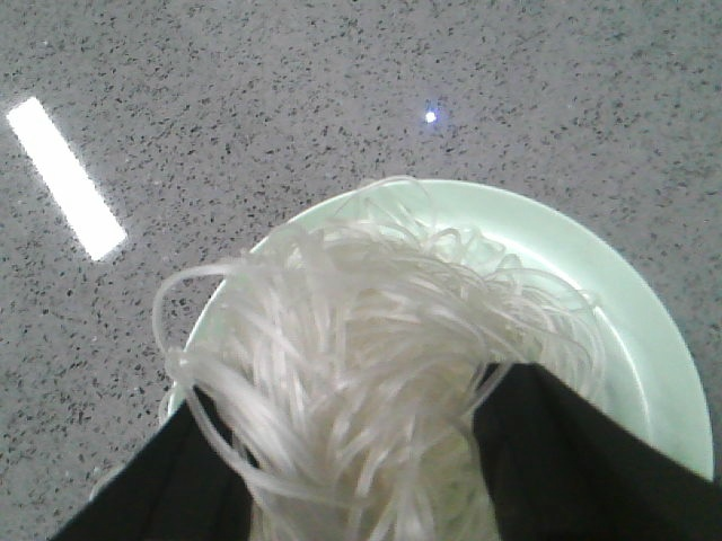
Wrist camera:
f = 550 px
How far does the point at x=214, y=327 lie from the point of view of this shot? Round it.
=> Roughly 22 cm
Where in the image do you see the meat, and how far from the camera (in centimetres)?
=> Not in this picture
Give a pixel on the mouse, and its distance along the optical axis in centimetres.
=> Not in the image
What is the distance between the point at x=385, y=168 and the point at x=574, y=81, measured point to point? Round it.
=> Roughly 10 cm
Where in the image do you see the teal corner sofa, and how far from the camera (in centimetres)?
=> Not in this picture
